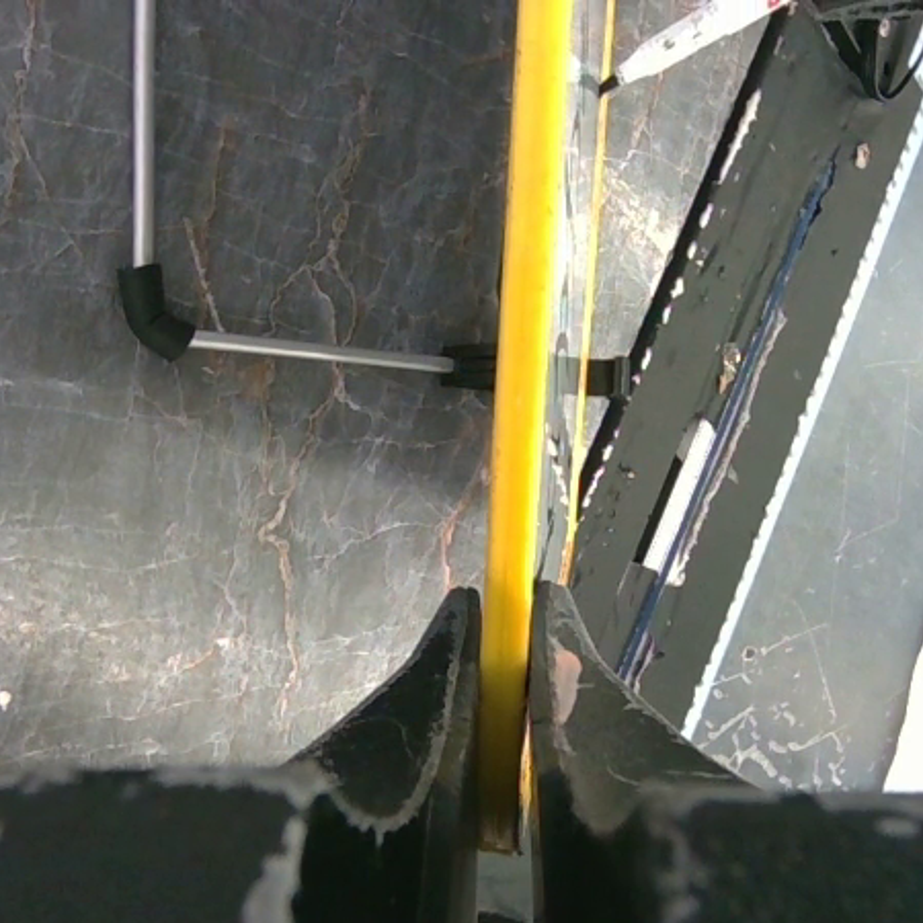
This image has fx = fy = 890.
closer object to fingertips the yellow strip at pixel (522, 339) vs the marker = The yellow strip
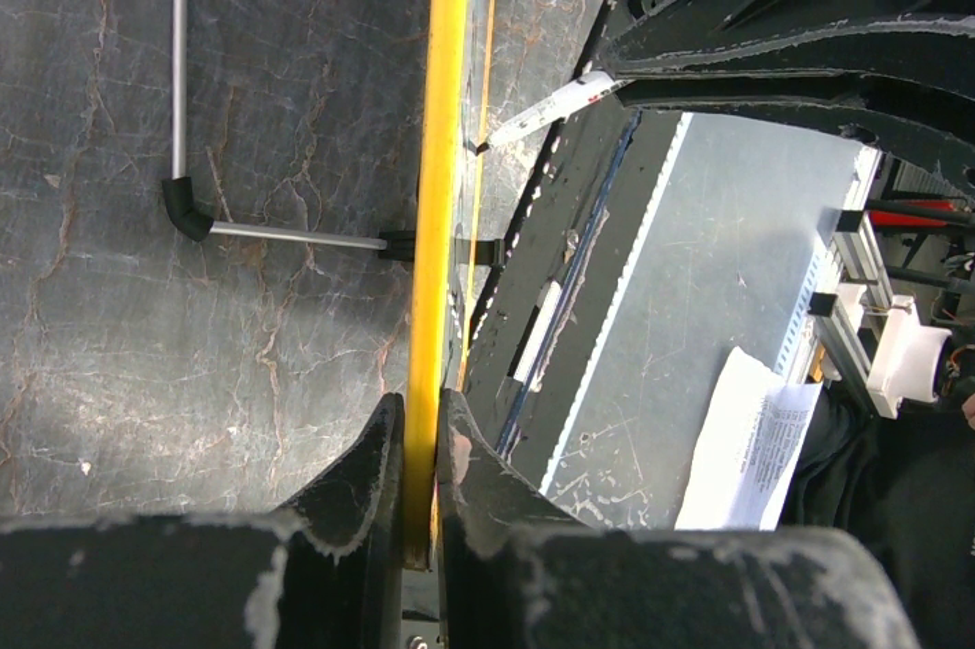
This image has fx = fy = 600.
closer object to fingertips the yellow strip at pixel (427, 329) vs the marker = The yellow strip
